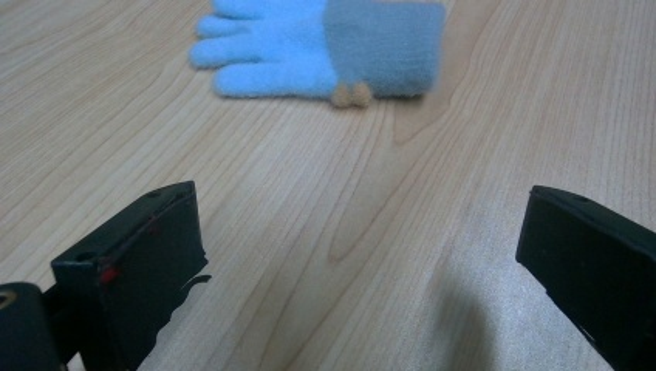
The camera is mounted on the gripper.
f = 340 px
### Which is the more faraway one, point (x=316, y=354) or point (x=153, y=42)?
Point (x=153, y=42).

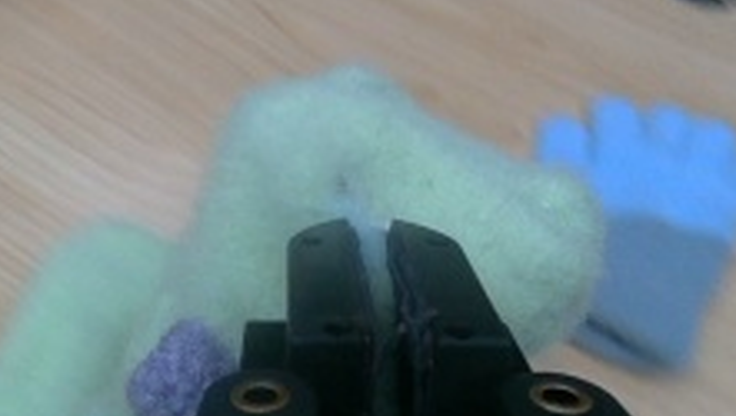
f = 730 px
### Which is the more faraway one, point (x=734, y=364) or point (x=677, y=44)?
Point (x=677, y=44).

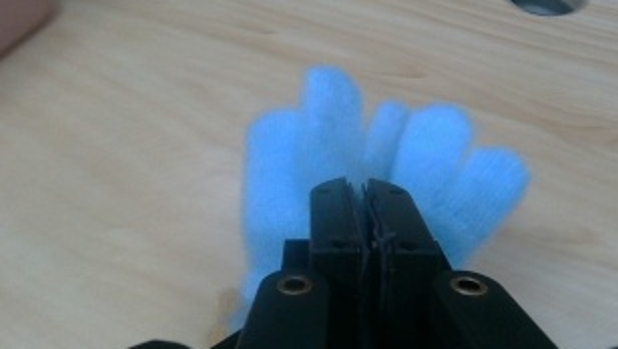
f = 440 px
### Which is the more faraway one, point (x=560, y=163) or point (x=71, y=9)?
Point (x=71, y=9).

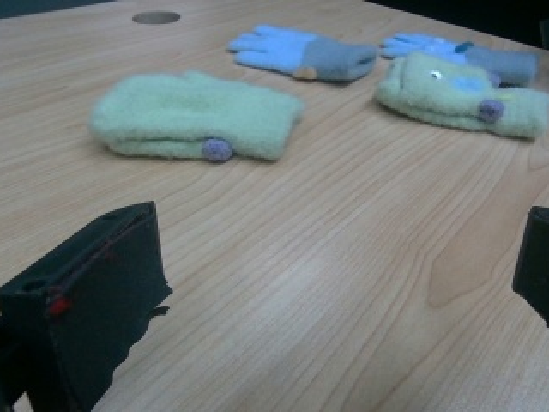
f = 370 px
### Which is the more faraway one, point (x=350, y=50) or point (x=79, y=133)?
Point (x=350, y=50).

